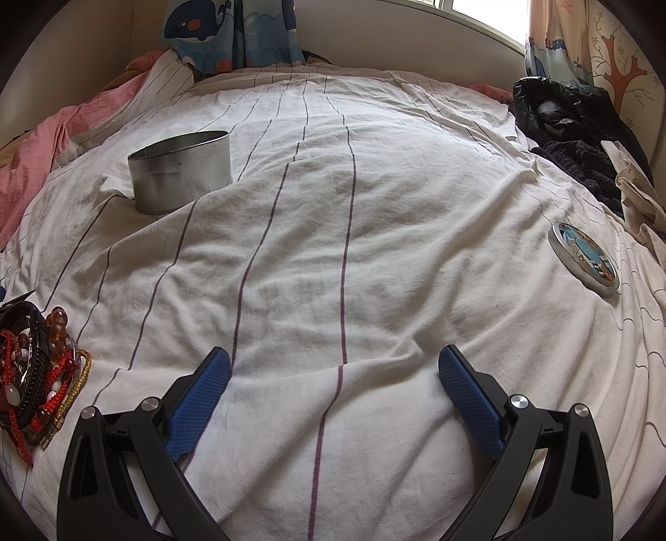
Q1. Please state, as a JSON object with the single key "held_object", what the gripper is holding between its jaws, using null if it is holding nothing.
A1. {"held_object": null}

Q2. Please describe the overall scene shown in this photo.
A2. The photo shows a wide, rumpled white cloth with dark stripes, with an open gripper in the foreground. A round metal tin and a round object with a colourful picture on top rest on the cloth, and a cluster of beaded and braided items lies at the left. Dark, puffy fabric is at the right, and patterned curtains hang near a window in the background.

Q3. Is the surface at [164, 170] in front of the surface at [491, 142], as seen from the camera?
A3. yes

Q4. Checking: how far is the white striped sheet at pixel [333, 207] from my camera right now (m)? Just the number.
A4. 0.170

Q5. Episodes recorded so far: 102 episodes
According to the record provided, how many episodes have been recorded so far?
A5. A total of 102 episodes have been recorded so far.

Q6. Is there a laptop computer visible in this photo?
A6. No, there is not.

